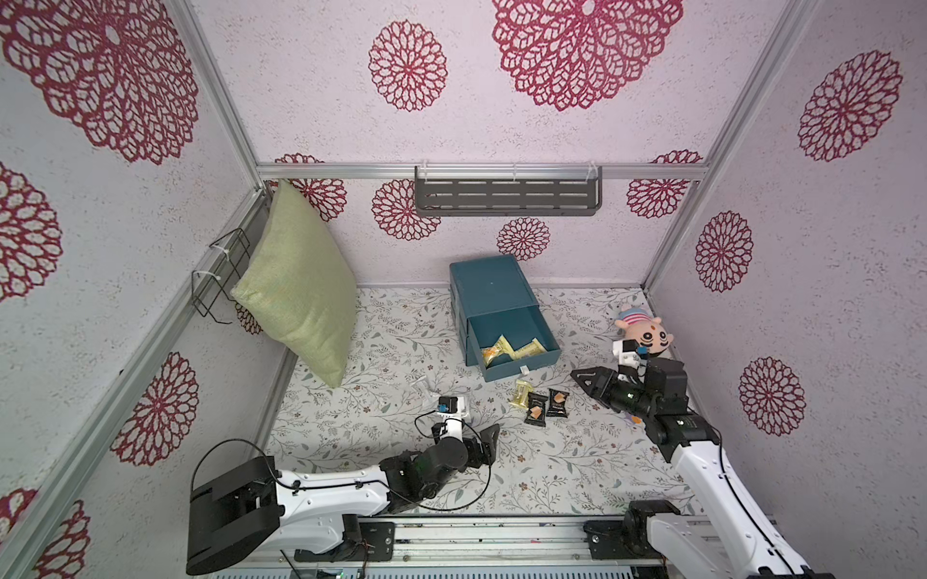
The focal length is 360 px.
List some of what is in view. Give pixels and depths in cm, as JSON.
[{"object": "green pillow", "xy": [311, 307], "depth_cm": 86.5}]
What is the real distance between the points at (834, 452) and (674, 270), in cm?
63.4
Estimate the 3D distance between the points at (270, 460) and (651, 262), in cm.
122.0
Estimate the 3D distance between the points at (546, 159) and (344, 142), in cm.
52.5
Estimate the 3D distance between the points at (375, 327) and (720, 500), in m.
0.93
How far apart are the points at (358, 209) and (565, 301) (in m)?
0.72
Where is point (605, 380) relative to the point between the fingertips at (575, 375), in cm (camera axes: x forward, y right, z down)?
-10.6, 2.4, -0.5
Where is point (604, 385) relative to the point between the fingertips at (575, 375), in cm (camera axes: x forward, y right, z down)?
-10.8, 2.1, 0.4
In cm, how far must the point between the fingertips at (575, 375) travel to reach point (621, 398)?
12.9
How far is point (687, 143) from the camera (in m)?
0.93
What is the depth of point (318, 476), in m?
0.51
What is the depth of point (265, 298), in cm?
74.6
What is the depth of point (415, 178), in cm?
91.9
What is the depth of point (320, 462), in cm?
86.8
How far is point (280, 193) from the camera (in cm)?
91.9
